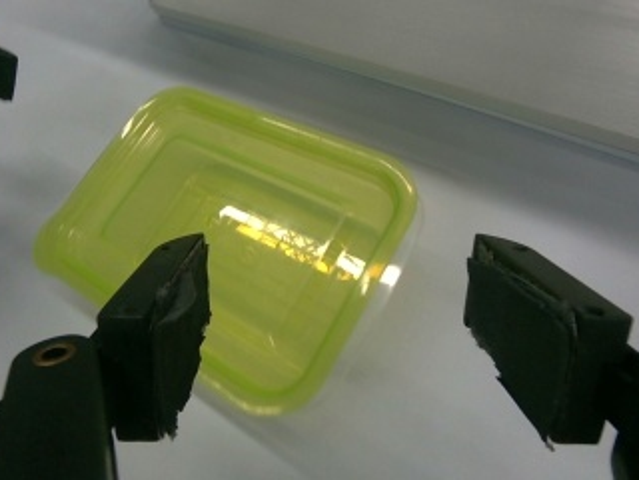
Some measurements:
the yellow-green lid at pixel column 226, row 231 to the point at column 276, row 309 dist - 46 mm
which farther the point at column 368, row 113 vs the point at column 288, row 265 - The point at column 368, row 113
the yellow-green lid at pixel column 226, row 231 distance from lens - 213 mm
